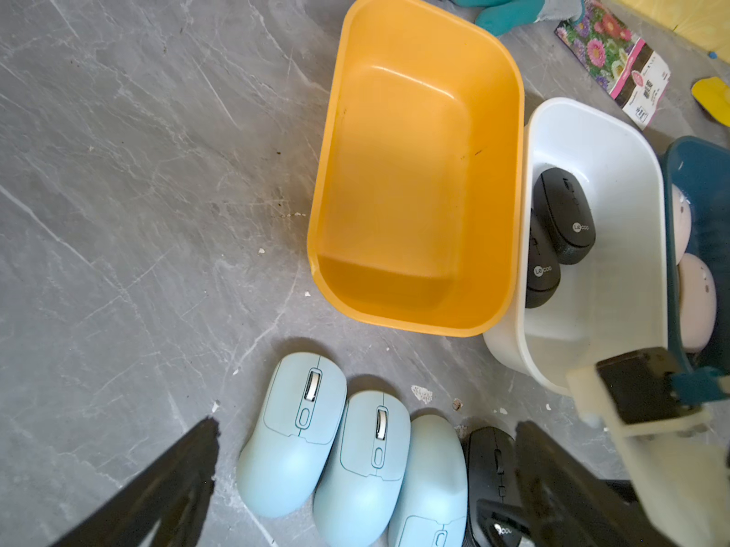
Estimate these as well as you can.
<question>In a mirror-image copy of this photo, is the black mouse at pixel (561, 206) to the left or right of the light blue mouse at pixel (281, 462)?</question>
<answer>Left.</answer>
<question>Suppose the lens is sharp at the distance of the light blue mouse at pixel (281, 462). Is the black mouse at pixel (561, 206) blurry from being behind the focus or in front of the focus?</question>
<answer>Behind the focus.</answer>
